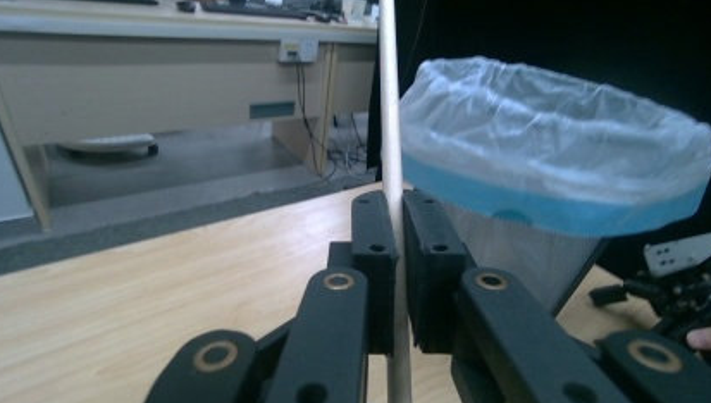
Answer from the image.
Q1. How much distance lies between the surface at (317, 192) and the surface at (465, 21), point to point?
A. 1.80 metres B. 0.97 metres
A1. B

Q2. Is the surface at (624, 114) in excess of 0.76 metres from the lens?
A. No B. Yes
A2. A

Q3. i need the depth for the surface at (92, 204)
A. 0.68 metres B. 1.49 metres
A3. B

Q4. How distant is the surface at (624, 114) from the surface at (315, 161)?
A. 1.62 metres B. 5.19 metres C. 2.38 metres D. 3.52 metres
A4. A

Q5. Need depth of the surface at (465, 21) from the camera.
A. 1.46 metres B. 2.44 metres
A5. A

